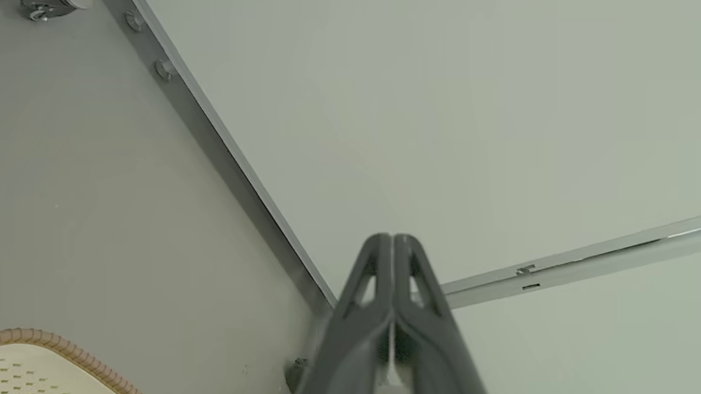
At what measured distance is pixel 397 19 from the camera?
695mm

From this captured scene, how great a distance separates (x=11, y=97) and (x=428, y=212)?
641mm

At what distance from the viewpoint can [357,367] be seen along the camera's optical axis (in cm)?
7.2

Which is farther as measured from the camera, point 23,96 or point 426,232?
point 426,232

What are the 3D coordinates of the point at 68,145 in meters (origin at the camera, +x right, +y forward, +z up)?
(-0.374, 0.634, 0.068)

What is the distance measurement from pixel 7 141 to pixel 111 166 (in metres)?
0.138

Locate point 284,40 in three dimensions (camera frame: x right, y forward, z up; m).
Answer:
(-0.101, 0.740, 0.242)

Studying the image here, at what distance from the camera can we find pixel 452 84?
73.0cm

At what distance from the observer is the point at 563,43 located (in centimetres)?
67.1

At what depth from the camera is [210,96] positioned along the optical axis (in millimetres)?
808

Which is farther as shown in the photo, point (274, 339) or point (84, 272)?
point (274, 339)

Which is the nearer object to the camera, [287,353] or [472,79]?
[472,79]

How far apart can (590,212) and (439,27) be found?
42.6 centimetres

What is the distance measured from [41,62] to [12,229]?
242 mm

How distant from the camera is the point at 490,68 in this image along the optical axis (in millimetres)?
708

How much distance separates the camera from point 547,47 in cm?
67.8

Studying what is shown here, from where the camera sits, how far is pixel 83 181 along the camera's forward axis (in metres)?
0.635

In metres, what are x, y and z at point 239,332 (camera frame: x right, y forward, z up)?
(-0.194, 0.810, -0.239)

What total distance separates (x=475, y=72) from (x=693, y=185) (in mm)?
430

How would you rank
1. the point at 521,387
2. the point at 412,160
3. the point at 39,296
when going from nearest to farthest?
the point at 39,296 < the point at 412,160 < the point at 521,387

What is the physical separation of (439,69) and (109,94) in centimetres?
50.6

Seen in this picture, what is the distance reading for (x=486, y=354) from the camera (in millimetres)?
1023

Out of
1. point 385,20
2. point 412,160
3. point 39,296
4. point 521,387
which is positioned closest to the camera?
point 39,296
